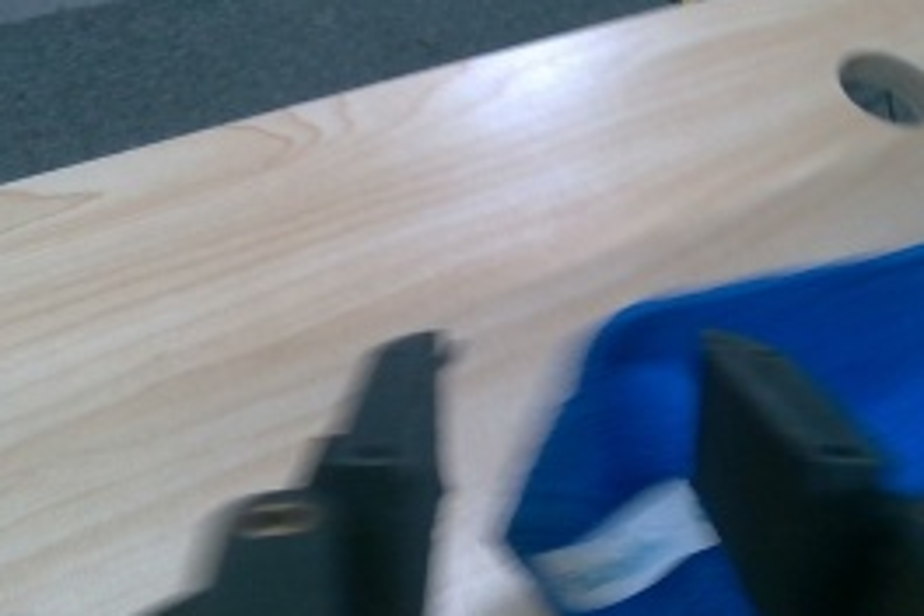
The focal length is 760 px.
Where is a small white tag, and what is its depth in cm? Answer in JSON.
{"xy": [656, 533], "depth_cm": 17.8}
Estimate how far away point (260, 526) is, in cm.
6.8
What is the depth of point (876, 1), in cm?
38.2
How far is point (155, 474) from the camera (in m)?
0.220
